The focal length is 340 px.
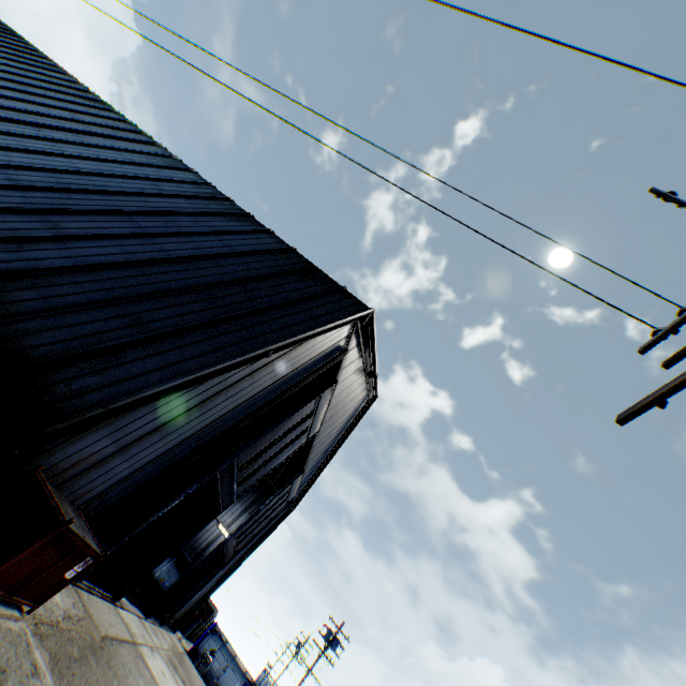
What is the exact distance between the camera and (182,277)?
978cm

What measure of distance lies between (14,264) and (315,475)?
24.0 m

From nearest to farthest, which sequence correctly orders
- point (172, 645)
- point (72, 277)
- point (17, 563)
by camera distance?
1. point (17, 563)
2. point (72, 277)
3. point (172, 645)

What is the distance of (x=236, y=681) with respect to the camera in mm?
30203

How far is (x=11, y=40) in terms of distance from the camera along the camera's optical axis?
2203 cm

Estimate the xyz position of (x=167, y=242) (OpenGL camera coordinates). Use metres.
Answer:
(-5.55, 3.17, -10.86)

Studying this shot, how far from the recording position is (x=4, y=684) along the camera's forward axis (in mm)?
4078

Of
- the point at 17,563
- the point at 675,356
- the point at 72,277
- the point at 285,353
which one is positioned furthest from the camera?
the point at 285,353

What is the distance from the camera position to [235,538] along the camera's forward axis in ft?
66.3

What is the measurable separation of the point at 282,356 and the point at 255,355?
1.98 m

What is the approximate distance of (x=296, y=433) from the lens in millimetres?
16062

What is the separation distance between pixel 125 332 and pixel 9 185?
6877mm

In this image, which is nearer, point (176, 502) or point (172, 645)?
point (176, 502)

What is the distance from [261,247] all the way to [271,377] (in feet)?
17.6

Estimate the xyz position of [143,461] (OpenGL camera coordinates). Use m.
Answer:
(-4.94, -2.92, -8.47)

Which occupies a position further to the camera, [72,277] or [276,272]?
[276,272]

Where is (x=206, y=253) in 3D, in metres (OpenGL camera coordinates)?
(-4.39, 2.87, -11.02)

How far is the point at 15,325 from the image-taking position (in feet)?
21.6

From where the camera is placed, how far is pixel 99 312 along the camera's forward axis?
7621 millimetres

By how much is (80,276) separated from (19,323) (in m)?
2.02

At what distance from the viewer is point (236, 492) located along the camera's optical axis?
49.2 ft

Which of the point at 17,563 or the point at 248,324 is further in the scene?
the point at 248,324

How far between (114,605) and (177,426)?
28.7 feet
